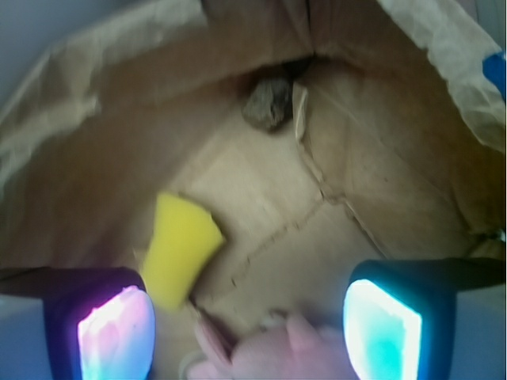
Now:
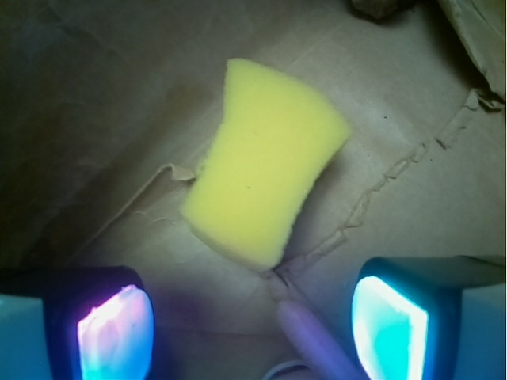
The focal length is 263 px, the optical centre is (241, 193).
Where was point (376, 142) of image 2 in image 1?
[257, 224]
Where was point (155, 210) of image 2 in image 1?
[128, 265]
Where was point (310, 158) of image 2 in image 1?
[197, 257]
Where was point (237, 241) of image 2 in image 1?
[158, 301]
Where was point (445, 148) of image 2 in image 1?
[299, 229]
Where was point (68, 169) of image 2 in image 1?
[75, 246]
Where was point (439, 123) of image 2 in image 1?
[297, 212]
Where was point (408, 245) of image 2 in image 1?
[269, 288]
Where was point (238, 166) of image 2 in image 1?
[159, 264]
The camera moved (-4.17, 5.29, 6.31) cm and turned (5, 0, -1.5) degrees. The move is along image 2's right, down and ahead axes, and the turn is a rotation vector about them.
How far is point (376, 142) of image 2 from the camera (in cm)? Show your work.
In image 1: (257, 224)
Lens distortion: small
Corrected for the turn = (257, 224) rotated by (-5, 0, 1.5) degrees = (256, 248)
Parallax in x = 256 - 376 = -120 px
Pixels from centre = 256 - 241 = 15 px
Depth = (focal length · move right - pixels from centre · move ahead) / parallax = (263 · (-4.17) - 15 · 6.31) / (-120) = (-1096.71 - 94.65) / (-120) = -1191.36 / (-120) = 9.9 cm
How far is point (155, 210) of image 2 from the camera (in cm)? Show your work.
In image 1: (128, 265)
Lens distortion: small
Corrected for the turn = (128, 265) rotated by (-5, 0, 1.5) degrees = (123, 287)
Parallax in y = 287 - 210 = 77 px
Pixels from centre = 287 - 193 = 94 px
Depth = (focal length · move down - pixels from centre · move ahead) / parallax = (263 · 5.29 - 94 · 6.31) / 77 = (1391.27 - 593.14) / 77 = 798.13 / 77 = 10.4 cm
